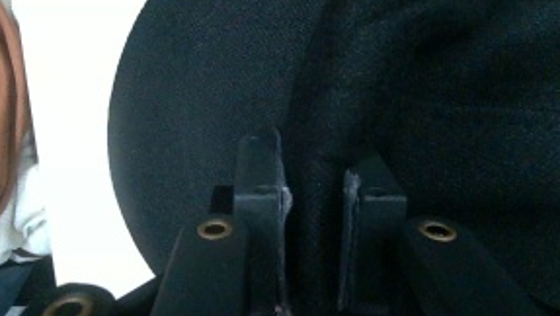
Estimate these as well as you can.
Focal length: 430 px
Query: What is the depth value of pixel x=86, y=55?
Result: Roughly 382mm.
Query: Pixel x=51, y=133 to pixel x=20, y=197, how far?
Result: Roughly 80mm.
Query: How far away from the viewer does pixel x=20, y=197 sit?
Result: Roughly 407mm.
